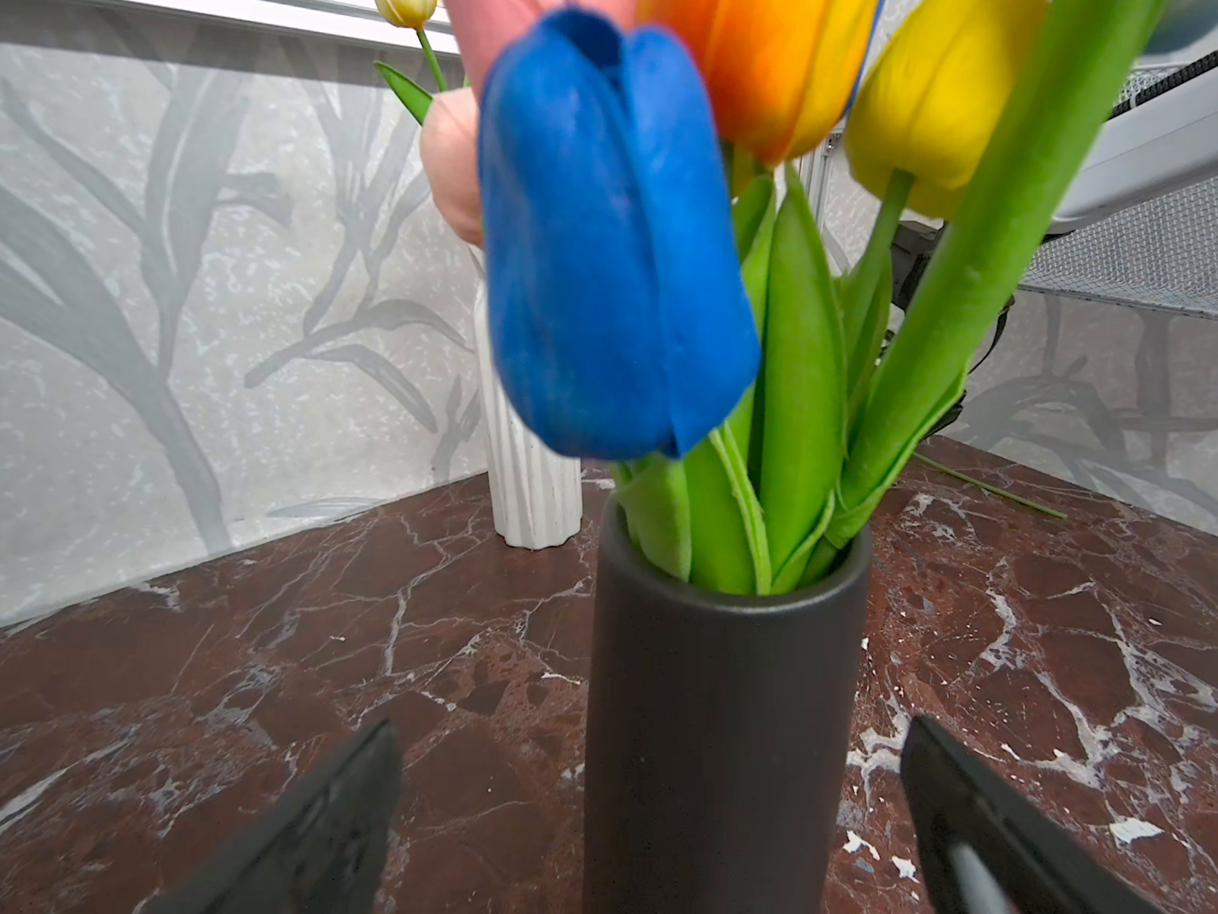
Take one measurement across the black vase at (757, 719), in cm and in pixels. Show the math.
Real size ≈ 6.7 cm
Opposite edges: (589, 705), (849, 727)
Size in pixels = √((849 - 589)² + (727 - 705)²) = 261 px
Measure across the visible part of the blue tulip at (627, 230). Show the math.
Real size ≈ 2.6 cm
Opposite edges: (487, 260), (729, 210)
Size in pixels = √((729 - 487)² + (260 - 210)²) = 247 px
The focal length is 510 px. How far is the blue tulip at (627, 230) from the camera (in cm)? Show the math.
Distance from the camera = focal length · real size / size in pixels = 510 · 2.6 / 247 = 5.4 cm
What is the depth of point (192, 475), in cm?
45.2
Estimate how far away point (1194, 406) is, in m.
0.545
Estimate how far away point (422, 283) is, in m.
0.519
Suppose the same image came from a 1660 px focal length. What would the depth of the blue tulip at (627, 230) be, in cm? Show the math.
Distance from the camera = focal length · real size / size in pixels = 1660 · 2.6 / 247 = 17.5 cm
